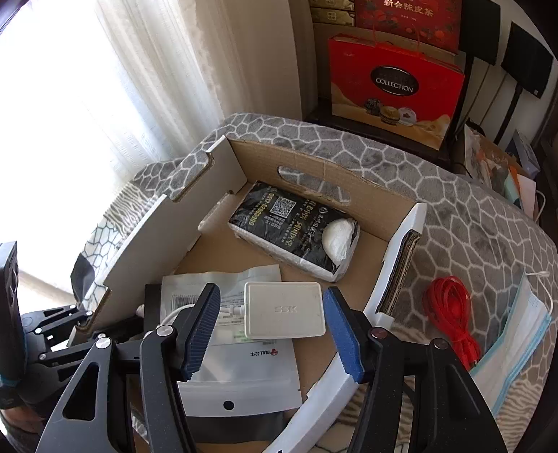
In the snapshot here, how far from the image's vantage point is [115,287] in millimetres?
143

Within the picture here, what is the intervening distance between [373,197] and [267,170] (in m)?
0.10

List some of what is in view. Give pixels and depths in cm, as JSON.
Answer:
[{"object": "white pouch", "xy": [240, 373], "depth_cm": 13.0}, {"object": "black packet", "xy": [295, 225], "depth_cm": 17.3}, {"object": "patterned blanket", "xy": [458, 207], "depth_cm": 18.5}]

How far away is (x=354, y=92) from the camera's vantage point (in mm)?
473

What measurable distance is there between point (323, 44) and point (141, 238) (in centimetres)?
64.0

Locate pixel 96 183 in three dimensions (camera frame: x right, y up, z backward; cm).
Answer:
(-38.6, 9.4, -34.8)

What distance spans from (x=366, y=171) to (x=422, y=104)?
0.39m

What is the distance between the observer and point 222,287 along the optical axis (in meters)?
0.17

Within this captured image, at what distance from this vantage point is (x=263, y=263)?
7.32 inches

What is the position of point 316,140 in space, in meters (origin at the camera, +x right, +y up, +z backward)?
(0.047, 0.107, -0.258)

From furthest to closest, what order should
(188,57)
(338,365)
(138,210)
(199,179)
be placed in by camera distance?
(138,210) > (188,57) > (199,179) > (338,365)

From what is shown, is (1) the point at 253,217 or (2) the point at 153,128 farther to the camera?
(2) the point at 153,128

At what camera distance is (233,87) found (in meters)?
0.30

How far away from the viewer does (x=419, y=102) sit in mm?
392

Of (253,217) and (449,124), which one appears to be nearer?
(253,217)

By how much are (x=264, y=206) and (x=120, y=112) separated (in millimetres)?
342

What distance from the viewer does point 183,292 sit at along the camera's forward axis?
161mm

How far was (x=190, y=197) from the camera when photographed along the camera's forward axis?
184mm
